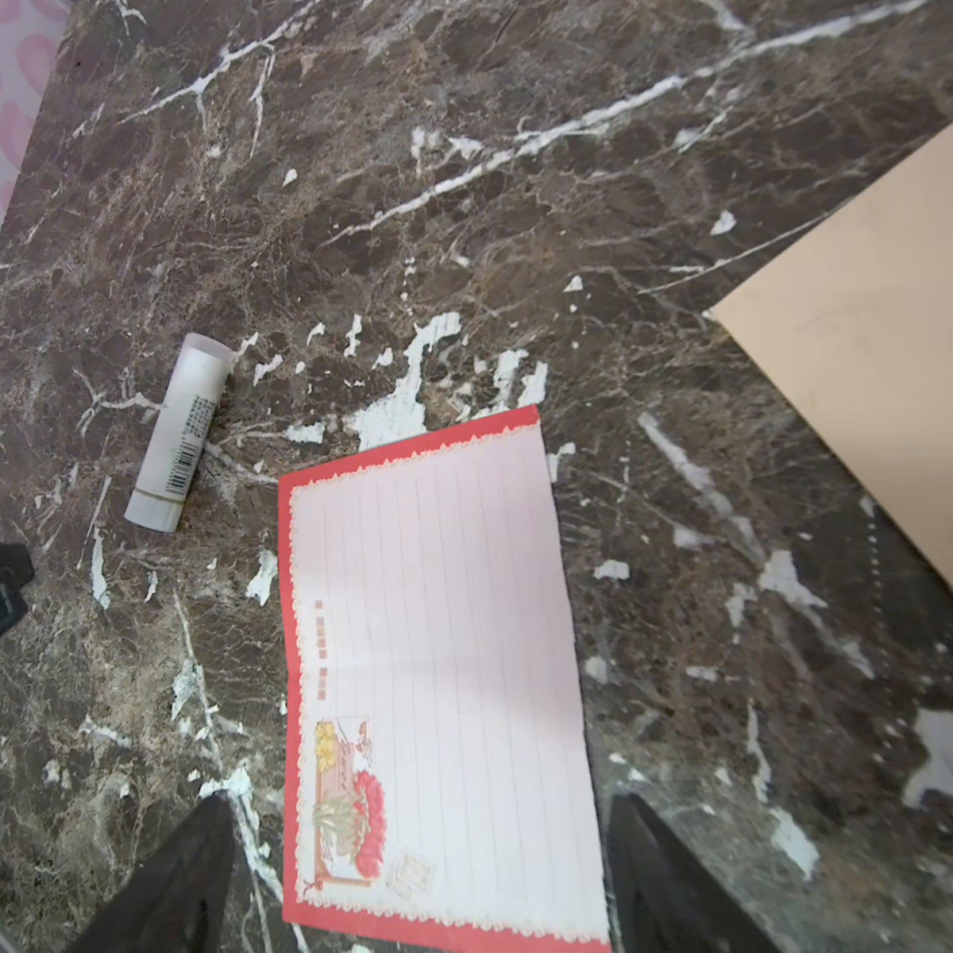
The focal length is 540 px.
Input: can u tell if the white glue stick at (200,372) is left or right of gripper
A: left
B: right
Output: A
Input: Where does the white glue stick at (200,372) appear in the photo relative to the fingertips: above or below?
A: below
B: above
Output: B
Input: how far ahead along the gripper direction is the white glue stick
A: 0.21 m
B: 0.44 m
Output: A
